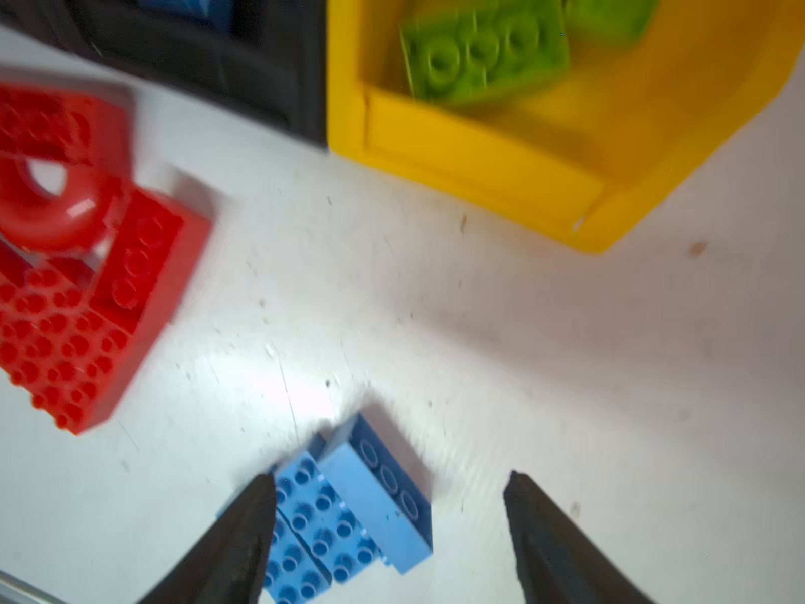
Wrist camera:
1. how far to the green brick at pixel (481, 53) from gripper tips in each direction
Report lengths in mm. Format: JSON Positive means left and up and forward.
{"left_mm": -40, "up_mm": 111, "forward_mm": 107}
2. How far is the small blue brick at pixel (377, 489) beyond where the jaws currently end, along the gripper axis in mm? Format: JSON
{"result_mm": 41}
3. How far is the small blue brick at pixel (377, 489) laterally from where the fingertips are in mm? Format: JSON Use signs: + is left.
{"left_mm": 5}
